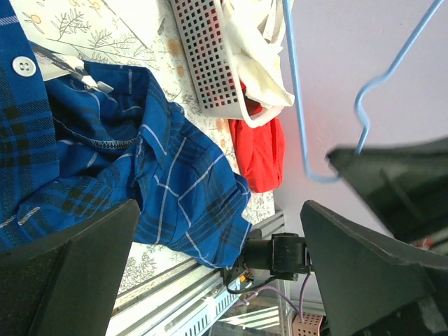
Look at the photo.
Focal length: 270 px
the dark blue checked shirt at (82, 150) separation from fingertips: 0.14 meters
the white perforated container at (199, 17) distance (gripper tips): 0.38 meters
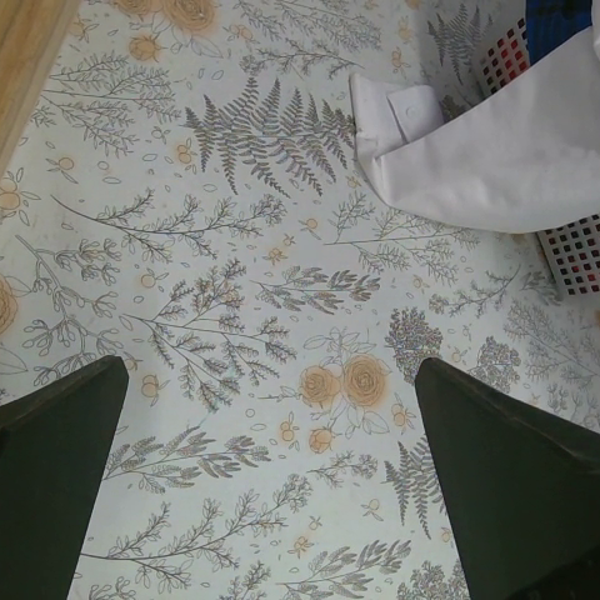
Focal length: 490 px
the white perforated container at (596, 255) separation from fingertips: 0.40 meters
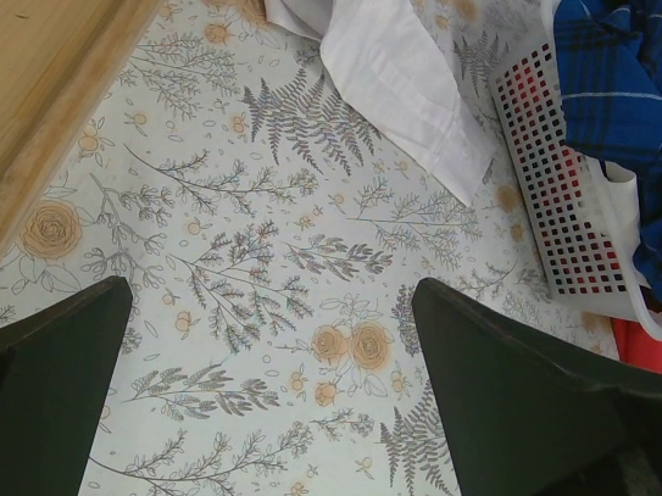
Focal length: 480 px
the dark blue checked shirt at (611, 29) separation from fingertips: 0.43 meters
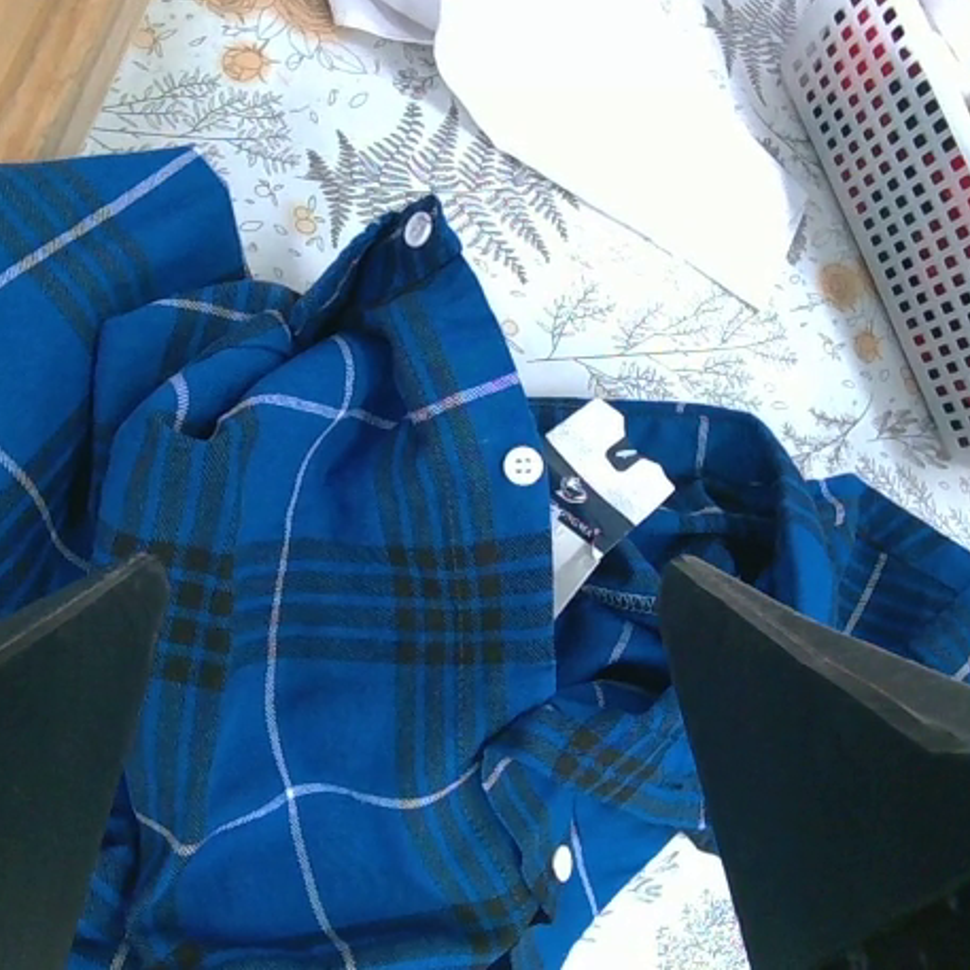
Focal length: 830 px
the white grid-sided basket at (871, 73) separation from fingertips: 0.44 meters
